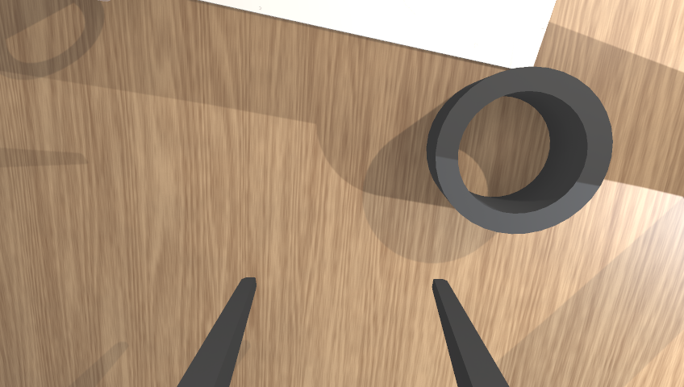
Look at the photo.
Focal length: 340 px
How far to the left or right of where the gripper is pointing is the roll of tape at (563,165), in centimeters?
14.8 cm to the right.
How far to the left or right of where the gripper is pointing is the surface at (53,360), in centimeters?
30.3 cm to the left.
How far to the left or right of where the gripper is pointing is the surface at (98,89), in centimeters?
20.7 cm to the left.
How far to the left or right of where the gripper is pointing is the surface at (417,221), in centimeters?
5.9 cm to the right.
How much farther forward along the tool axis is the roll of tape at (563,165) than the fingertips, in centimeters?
About 9.6 cm.
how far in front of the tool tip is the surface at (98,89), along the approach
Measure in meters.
About 0.173 m.
